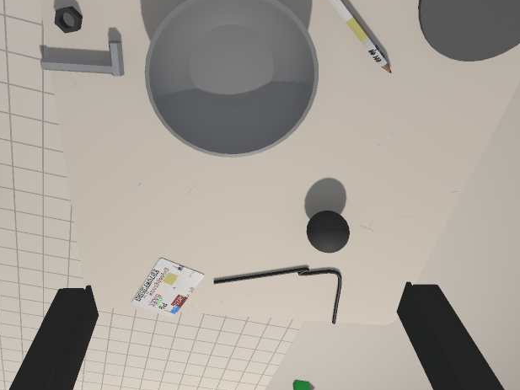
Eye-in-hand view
To aim the arm at the pencil, jog it 3.4in right and 1.5in up.
The sideways correction needed to align the end effector with the ball is 3.3in right.
The forward distance from the fingertips along the tool axis to the bowl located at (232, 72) is 8.5in.
The lateral and vertical move bringing the gripper in line with the nut is 4.9in left and 1.6in up.
